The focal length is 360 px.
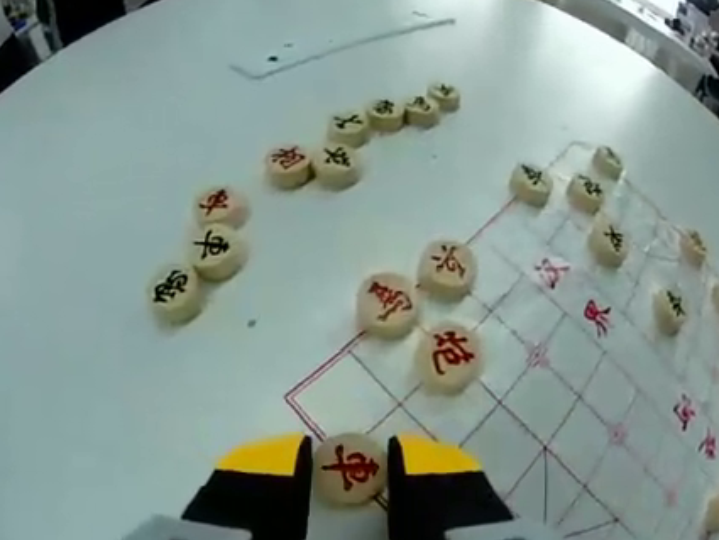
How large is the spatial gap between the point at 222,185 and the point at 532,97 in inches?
11.19

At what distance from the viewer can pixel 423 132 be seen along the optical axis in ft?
0.760

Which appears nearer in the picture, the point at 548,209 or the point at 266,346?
the point at 266,346

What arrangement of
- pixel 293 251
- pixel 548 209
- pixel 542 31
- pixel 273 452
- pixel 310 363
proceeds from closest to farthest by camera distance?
1. pixel 273 452
2. pixel 310 363
3. pixel 293 251
4. pixel 548 209
5. pixel 542 31

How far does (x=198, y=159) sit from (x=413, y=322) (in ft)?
0.574

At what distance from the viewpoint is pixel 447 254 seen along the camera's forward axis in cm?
16.3

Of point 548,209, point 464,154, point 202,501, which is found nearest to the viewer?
point 202,501

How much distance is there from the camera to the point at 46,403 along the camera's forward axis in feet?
0.400

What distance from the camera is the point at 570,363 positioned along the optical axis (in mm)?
148

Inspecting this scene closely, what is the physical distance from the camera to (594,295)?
167 mm

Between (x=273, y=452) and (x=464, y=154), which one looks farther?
(x=464, y=154)

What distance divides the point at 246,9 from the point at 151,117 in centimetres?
30.6

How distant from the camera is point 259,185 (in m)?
0.201

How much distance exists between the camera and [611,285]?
0.562 feet

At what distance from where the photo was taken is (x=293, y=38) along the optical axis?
12.95 inches

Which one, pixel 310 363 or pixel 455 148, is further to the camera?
pixel 455 148

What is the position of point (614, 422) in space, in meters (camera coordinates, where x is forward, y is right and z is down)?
(0.131, 0.128, 0.074)

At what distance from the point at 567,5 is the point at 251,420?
264.4 cm

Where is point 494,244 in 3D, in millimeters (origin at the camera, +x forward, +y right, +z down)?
(182, 73, -14)

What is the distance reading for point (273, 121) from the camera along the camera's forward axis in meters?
0.238

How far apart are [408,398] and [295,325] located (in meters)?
0.059

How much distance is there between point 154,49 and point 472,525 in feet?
1.729

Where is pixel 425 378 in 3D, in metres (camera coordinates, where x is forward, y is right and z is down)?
(0.142, 0.028, 0.045)
